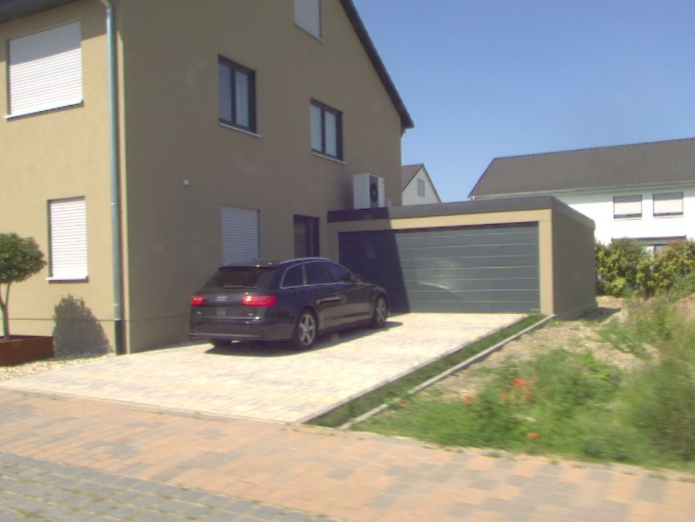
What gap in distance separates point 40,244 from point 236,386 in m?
5.70

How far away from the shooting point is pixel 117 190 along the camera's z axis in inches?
418

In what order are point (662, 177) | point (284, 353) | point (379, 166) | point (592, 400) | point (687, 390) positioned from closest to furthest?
point (687, 390) < point (592, 400) < point (284, 353) < point (379, 166) < point (662, 177)

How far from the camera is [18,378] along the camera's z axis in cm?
867

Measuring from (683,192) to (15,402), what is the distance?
3992cm

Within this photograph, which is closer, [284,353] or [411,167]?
[284,353]

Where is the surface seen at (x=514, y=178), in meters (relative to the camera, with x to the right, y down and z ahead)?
(11.31, -5.37, 45.79)

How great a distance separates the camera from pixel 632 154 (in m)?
45.1

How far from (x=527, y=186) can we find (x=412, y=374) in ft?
124

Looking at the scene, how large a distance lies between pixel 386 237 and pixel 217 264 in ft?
17.1

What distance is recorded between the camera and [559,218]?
15.6 m

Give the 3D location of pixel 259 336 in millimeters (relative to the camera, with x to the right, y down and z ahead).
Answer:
(-1319, 1080, 9775)

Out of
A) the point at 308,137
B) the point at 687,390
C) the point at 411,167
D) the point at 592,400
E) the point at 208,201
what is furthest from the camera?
the point at 411,167

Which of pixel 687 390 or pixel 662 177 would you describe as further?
pixel 662 177

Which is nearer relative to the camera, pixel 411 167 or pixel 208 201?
pixel 208 201

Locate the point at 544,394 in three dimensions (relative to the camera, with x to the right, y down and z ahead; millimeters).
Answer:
(1941, 1266, 6623)

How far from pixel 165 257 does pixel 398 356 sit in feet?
14.8

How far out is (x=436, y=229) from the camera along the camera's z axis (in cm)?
1604

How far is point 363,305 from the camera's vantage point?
12317mm

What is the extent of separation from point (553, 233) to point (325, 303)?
21.2ft

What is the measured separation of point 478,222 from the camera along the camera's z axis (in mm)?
15549

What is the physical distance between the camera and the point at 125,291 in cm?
1063

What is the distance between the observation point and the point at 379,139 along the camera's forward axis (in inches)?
808
